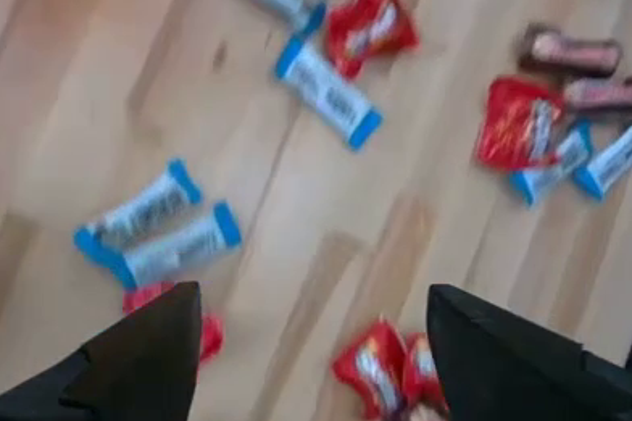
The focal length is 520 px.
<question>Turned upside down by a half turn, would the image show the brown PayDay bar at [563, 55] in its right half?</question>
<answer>no</answer>
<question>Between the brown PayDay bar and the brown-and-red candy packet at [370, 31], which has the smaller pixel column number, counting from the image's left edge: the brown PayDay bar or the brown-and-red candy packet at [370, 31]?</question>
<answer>the brown-and-red candy packet</answer>
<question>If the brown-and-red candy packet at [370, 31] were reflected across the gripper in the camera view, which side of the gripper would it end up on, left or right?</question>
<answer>left</answer>
